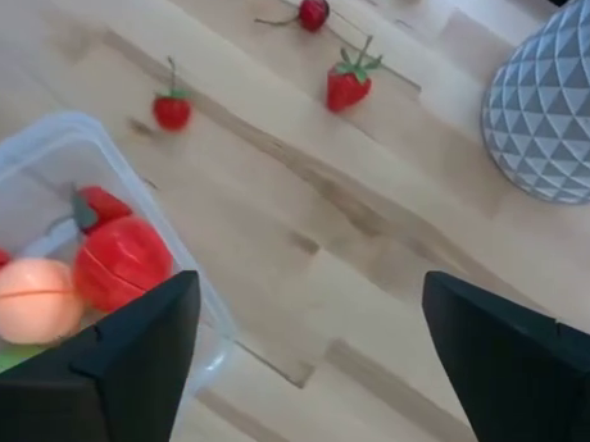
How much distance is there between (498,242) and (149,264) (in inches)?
9.56

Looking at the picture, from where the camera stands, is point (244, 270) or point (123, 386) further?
point (244, 270)

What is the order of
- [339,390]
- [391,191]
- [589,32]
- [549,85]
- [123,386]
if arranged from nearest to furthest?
1. [123,386]
2. [589,32]
3. [549,85]
4. [339,390]
5. [391,191]

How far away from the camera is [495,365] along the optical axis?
81mm

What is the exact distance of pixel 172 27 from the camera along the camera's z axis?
309mm

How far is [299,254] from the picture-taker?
0.295 m

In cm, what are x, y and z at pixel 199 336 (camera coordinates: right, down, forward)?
(-6.5, 7.8, 28.2)

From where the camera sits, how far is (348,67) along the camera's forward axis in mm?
290

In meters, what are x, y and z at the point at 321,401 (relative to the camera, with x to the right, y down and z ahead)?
(0.017, 0.122, 0.284)

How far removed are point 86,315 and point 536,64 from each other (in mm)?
325

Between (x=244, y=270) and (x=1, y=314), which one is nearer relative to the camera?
(x=1, y=314)

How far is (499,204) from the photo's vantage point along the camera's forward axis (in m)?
0.313

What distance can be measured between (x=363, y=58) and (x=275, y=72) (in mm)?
69

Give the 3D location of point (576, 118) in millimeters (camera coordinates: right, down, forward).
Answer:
(153, -56, 230)

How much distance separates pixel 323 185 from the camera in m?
0.303

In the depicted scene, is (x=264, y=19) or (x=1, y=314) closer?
(x=1, y=314)

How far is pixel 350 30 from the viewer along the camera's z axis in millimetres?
321

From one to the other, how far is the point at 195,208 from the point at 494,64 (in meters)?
0.255

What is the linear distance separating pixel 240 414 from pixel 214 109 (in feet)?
0.700

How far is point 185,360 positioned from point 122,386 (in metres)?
0.032

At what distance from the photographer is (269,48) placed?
0.313m

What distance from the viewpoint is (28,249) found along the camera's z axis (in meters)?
0.279

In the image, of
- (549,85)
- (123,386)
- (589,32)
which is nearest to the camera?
(123,386)
